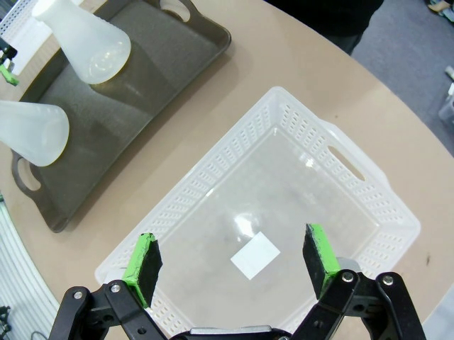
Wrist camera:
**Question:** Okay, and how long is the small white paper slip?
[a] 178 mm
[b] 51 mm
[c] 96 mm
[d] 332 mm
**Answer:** [b] 51 mm

